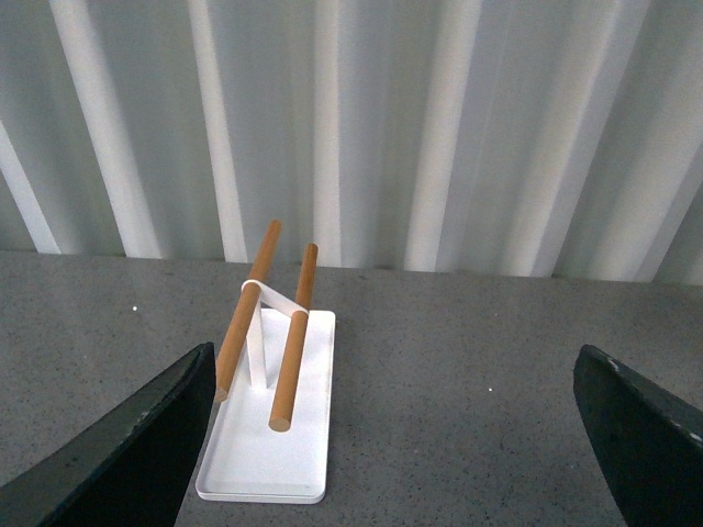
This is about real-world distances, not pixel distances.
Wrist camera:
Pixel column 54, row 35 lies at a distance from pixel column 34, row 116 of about 11.1 cm.
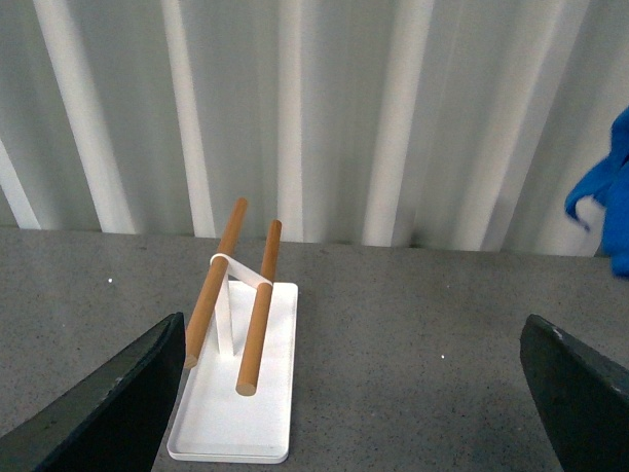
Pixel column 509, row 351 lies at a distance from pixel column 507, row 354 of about 0.6 cm.
